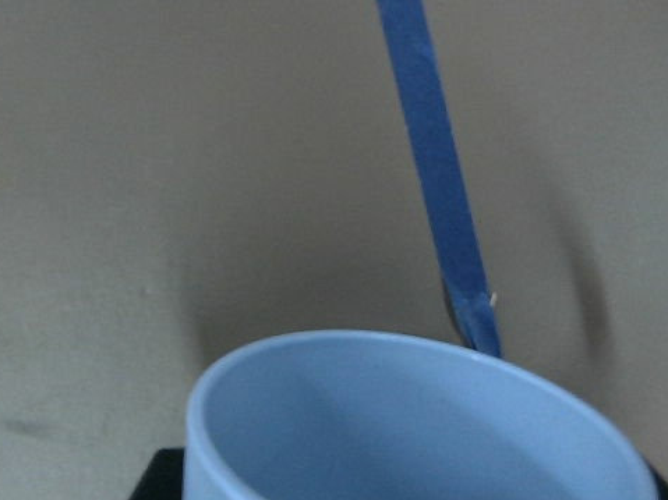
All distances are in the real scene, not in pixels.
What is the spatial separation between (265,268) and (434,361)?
0.044 metres

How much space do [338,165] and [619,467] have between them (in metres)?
0.086

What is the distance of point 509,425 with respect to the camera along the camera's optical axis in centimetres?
13.6

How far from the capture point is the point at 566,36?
0.475ft

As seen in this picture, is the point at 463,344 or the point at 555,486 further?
the point at 463,344

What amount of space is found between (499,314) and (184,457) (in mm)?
80

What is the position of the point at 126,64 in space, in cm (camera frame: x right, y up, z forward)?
(-4.6, 4.1, 14.2)

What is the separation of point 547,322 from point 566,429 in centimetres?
2.6

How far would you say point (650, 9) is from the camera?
145mm

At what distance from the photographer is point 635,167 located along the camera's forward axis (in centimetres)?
15.1

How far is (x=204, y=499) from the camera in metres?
0.118

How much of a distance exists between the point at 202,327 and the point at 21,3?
0.082 metres

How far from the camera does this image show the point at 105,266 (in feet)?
0.488

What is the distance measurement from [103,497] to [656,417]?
0.136m

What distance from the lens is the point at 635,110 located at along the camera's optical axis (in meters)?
0.148

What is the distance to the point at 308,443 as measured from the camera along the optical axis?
13.7 centimetres

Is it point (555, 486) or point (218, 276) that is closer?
point (555, 486)

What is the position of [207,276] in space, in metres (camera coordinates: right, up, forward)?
(-0.029, -0.006, 0.150)

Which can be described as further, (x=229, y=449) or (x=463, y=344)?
(x=463, y=344)

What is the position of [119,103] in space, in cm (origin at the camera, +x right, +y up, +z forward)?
(-4.8, 3.3, 14.3)

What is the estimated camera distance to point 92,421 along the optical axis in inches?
6.08
